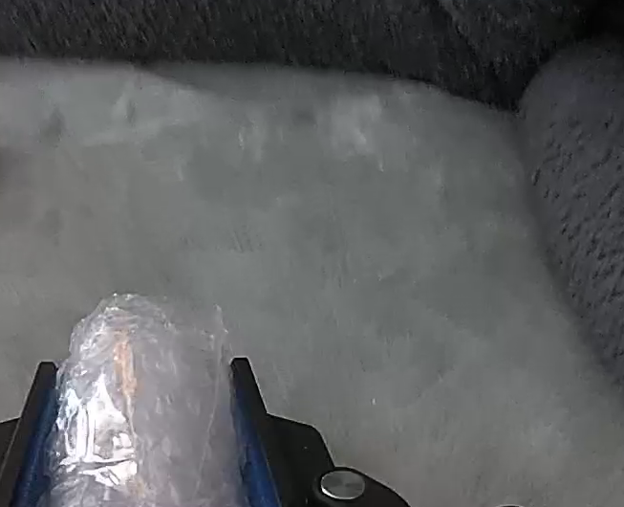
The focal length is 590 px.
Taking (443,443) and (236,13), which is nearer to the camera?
(443,443)

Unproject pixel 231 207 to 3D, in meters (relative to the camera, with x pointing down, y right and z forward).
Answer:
(-0.015, -0.025, 0.184)

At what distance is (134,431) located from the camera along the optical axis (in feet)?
0.285

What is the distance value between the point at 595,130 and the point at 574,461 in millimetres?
87

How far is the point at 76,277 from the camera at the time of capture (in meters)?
0.161

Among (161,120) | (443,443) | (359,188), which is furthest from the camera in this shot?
(161,120)

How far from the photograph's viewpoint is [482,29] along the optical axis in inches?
7.81

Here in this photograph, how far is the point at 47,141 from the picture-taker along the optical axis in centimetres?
20.8

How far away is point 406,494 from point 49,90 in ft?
0.721

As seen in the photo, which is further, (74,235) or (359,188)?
(359,188)

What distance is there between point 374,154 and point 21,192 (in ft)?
0.411

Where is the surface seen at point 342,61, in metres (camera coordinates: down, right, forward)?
(-0.079, 0.015, 0.238)

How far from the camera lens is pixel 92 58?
0.251 m

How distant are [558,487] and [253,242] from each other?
110 millimetres

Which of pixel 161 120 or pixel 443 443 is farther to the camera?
pixel 161 120

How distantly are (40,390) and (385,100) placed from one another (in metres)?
0.178

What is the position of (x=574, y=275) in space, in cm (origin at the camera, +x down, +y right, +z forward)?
(0.7, 7.3, 15.0)

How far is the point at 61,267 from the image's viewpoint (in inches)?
6.42

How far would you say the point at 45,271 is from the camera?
0.161 meters

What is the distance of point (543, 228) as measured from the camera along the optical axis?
6.95 inches

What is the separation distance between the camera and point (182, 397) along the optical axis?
0.096 metres

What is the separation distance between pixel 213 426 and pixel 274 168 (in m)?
0.120

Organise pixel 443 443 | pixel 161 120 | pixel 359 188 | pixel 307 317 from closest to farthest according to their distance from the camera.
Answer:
pixel 443 443 → pixel 307 317 → pixel 359 188 → pixel 161 120
